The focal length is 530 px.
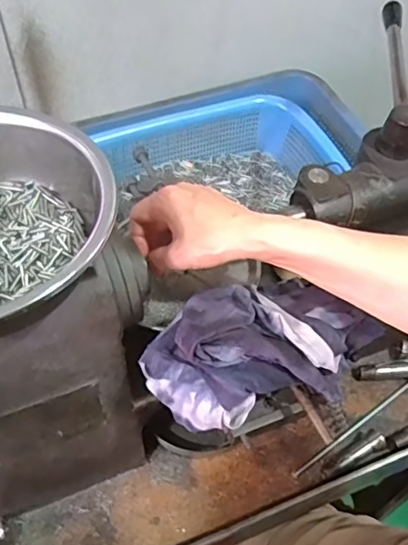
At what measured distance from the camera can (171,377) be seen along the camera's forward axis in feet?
1.30

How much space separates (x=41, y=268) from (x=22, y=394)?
11.4cm

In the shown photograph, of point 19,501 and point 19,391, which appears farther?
point 19,501

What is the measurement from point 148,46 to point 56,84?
14.0cm

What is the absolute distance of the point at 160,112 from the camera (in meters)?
0.72

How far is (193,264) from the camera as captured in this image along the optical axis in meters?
0.41

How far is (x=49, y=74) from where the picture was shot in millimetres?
747

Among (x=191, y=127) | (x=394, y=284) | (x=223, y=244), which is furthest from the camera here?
(x=191, y=127)

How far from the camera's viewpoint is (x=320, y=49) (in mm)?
859

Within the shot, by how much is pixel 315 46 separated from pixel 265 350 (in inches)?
25.22

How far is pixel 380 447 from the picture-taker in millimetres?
565

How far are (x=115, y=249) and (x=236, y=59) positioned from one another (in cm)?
54.5

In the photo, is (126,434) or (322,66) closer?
(126,434)

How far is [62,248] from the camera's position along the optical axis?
357 millimetres

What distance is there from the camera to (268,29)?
0.81 meters

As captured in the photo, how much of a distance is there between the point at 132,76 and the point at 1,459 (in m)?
0.57

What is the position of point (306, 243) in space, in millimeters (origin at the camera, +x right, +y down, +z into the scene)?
(72, -20, 377)

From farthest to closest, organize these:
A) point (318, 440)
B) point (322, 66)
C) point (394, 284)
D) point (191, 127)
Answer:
point (322, 66), point (191, 127), point (318, 440), point (394, 284)

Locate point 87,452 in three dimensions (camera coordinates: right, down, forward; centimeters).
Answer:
(-11.1, 17.0, 48.9)

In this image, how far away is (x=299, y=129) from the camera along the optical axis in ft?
2.48

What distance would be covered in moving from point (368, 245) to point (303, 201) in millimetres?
106

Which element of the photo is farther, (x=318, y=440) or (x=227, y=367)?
(x=318, y=440)

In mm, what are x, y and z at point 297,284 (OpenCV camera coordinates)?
(75, 10, 428)
